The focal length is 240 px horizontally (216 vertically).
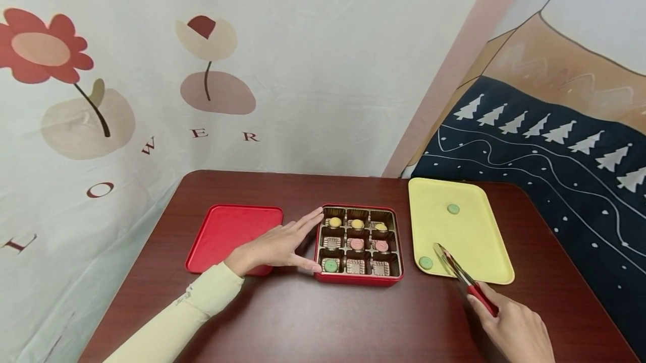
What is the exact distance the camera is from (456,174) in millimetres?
724

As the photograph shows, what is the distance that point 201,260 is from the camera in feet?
1.691

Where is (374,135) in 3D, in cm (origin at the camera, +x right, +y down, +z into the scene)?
(10.2, -12.3, 57.7)

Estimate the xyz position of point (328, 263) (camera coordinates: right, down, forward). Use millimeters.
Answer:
(-7, 199, 516)

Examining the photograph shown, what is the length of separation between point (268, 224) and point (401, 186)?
0.391 m

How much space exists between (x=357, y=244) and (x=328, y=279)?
111mm

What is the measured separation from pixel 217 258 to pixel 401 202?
471 millimetres

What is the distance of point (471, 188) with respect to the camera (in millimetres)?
690

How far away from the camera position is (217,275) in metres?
0.380

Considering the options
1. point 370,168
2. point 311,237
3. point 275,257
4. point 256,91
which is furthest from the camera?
point 370,168

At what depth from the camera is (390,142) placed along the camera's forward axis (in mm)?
602

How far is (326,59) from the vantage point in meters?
0.425

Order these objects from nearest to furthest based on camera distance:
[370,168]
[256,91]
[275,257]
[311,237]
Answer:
1. [275,257]
2. [256,91]
3. [311,237]
4. [370,168]

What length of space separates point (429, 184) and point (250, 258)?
528 mm

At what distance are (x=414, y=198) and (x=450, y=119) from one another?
245mm

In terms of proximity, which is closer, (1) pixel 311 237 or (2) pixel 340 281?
(2) pixel 340 281

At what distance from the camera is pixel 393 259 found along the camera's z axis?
1.706ft

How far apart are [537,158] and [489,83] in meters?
0.297

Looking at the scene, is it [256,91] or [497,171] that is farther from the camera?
[497,171]

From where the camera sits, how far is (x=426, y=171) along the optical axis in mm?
719

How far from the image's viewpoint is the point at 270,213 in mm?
598

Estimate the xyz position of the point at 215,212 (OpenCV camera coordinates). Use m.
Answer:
(-0.288, 0.086, 0.589)
